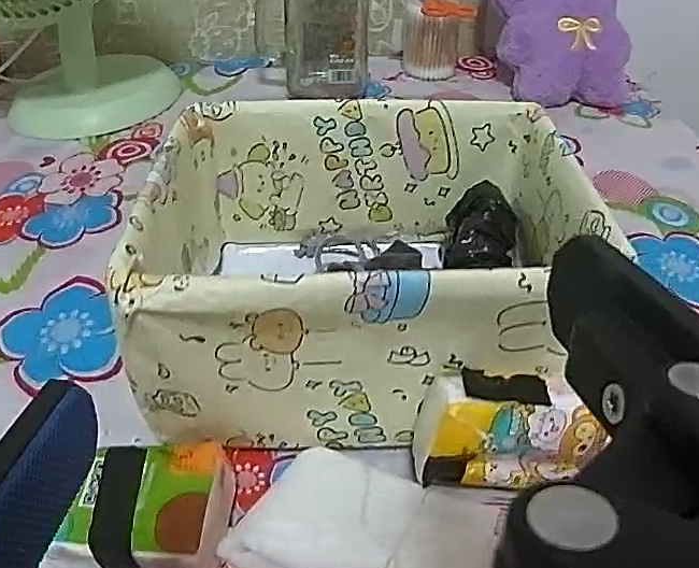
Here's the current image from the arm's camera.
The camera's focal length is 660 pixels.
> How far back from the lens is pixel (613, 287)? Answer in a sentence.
Its depth is about 93 mm.
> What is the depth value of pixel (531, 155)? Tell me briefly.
Approximately 339 mm.
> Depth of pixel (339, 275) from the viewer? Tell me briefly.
225 mm, roughly.
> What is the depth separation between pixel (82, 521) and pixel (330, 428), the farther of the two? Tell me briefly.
By about 48 mm.
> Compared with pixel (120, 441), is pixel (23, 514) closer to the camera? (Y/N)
Y
